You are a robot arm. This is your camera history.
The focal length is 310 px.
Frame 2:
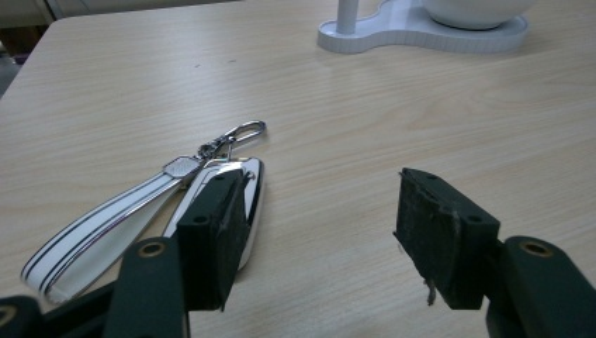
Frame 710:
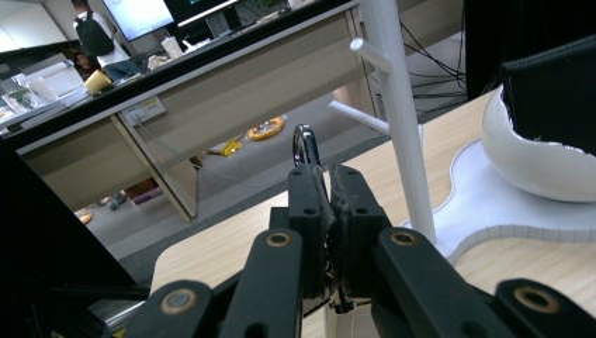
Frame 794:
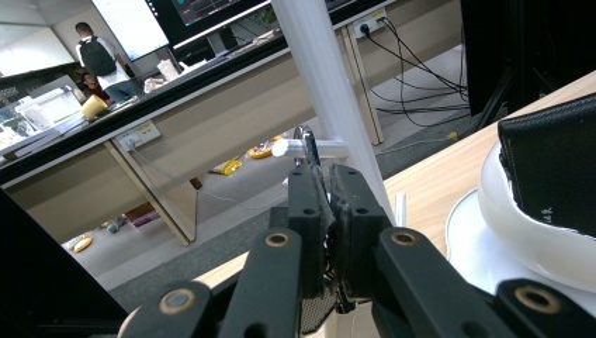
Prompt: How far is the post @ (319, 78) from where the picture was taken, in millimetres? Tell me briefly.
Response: The scene depth at the post @ (319, 78) is 131 mm.

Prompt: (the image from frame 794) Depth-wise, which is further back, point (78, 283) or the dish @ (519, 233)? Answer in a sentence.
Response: Of point (78, 283) and the dish @ (519, 233), the camera is farther from point (78, 283).

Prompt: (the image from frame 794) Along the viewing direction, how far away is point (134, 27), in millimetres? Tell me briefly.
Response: The picture puts point (134, 27) at a depth of 3642 mm.

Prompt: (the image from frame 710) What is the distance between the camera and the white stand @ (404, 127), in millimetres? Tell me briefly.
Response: The white stand @ (404, 127) sits 219 mm from the camera.

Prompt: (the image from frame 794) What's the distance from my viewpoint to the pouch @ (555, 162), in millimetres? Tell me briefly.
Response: Measured from the camera, the pouch @ (555, 162) is 187 mm away.

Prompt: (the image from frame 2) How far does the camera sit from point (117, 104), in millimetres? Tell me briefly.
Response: The camera sees point (117, 104) at a depth of 240 mm.

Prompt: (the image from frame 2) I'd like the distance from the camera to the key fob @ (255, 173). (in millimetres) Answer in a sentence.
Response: The key fob @ (255, 173) has a depth from the camera of 165 mm.

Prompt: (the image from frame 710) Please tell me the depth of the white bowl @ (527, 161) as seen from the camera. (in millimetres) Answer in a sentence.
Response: Along the camera's viewing axis, the white bowl @ (527, 161) is 244 mm out.

